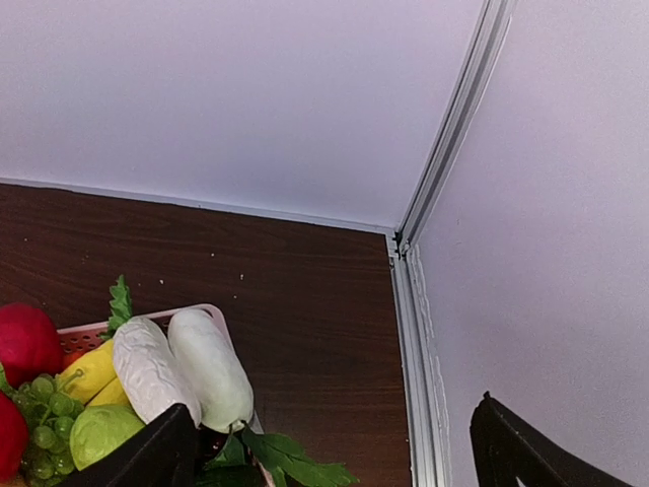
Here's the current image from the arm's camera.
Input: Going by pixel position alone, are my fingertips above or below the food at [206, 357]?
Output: below
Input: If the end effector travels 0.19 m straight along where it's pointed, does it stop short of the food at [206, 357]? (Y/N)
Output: N
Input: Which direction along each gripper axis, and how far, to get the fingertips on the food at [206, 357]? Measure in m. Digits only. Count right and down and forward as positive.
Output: -0.10, 0.09, 0.12
